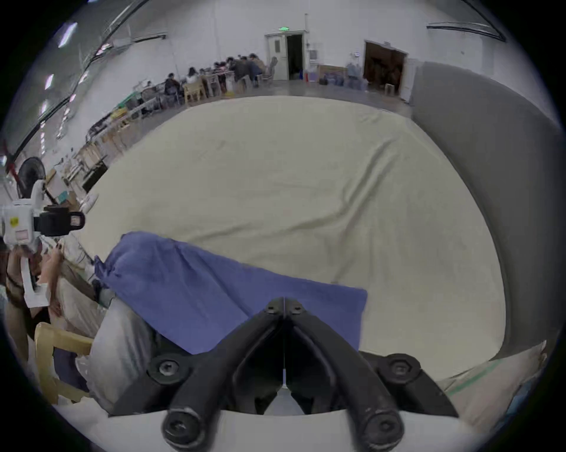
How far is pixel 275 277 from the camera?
0.272 meters

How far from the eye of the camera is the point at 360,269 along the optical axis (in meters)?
0.270

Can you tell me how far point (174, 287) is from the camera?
0.859 feet

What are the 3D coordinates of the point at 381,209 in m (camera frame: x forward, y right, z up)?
(0.346, 0.229, 0.038)

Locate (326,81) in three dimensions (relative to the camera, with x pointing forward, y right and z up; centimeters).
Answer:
(418.0, 148.0, 493.0)

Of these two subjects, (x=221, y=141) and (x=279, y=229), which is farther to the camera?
(x=221, y=141)

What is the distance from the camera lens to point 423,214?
332 mm

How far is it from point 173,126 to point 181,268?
1.128m

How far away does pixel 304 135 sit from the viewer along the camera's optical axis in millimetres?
568

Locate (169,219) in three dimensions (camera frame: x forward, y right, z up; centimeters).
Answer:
(36.2, -28.7, 1.7)

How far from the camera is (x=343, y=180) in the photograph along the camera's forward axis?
408 millimetres

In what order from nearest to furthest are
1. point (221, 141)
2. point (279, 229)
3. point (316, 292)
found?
point (316, 292) < point (279, 229) < point (221, 141)

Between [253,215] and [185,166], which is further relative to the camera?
[185,166]

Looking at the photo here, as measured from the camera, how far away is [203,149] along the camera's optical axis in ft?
1.847

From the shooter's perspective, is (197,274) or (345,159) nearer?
(197,274)

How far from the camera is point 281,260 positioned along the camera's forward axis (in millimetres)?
291

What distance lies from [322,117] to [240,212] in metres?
0.677

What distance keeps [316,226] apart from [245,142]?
43.6cm

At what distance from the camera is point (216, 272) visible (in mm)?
280

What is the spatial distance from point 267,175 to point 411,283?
0.419 metres

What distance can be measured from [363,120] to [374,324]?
0.906 metres

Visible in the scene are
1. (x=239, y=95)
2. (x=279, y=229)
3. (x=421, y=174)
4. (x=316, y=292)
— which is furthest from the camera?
(x=239, y=95)

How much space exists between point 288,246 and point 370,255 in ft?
0.517
